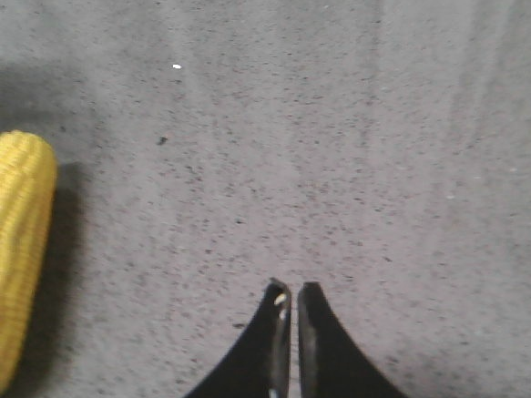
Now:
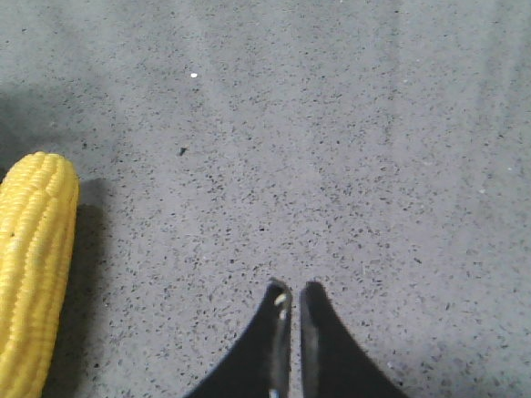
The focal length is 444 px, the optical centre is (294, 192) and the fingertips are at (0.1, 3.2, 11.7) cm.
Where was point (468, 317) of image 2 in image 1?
[432, 314]
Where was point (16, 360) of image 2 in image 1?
out of view
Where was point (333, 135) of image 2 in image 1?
[312, 135]
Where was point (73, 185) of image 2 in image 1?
[51, 167]
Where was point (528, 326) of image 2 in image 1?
[487, 325]
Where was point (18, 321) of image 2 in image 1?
out of view
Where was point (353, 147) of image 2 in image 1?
[331, 147]
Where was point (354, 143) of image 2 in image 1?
[332, 144]
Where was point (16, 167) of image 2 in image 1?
out of view
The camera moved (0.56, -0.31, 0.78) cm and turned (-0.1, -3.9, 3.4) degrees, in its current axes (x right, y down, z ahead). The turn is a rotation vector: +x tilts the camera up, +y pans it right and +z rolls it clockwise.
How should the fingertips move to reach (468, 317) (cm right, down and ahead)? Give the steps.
Match in image 1: (432, 314)
Lens distortion: small
Corrected for the turn = (432, 314) rotated by (0.1, 3.9, -3.4) degrees = (473, 307)
Parallax in y = 307 - 317 = -10 px
Pixels from centre = 307 - 192 = 115 px
Depth = (focal length × move down - pixels from centre × move ahead) / parallax = (444 × (-0.31) - 115 × 0.78) / (-10) = (-137.64 - 89.7) / (-10) = -227.34 / (-10) = 22.7 cm
Right of the camera ≈ 8.8 cm
Down from the camera ≈ 6.3 cm
Offset = (right, down, depth) - fingertips = (8.8, 6.3, 22.7) - (0.1, 3.2, 11.7) = (8.7, 3.1, 11.0) cm
Between the fingers? no
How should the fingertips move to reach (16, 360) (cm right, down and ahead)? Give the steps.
Match in image 1: out of view, so can't triangulate
Depth ≈ 19.5 cm
Right of the camera = (x - centre x) × depth / focal length = (16 - 294) × 19.5 / 444 = -12.2 cm
Down from the camera = (y - centre y) × depth / focal length = (360 - 192) × 19.5 / 444 = 7.4 cm
Offset = (right, down, depth) - fingertips = (-12.2, 7.4, 19.5) - (0.1, 3.2, 11.7) = (-12.3, 4.2, 7.8) cm
Between the fingers? no
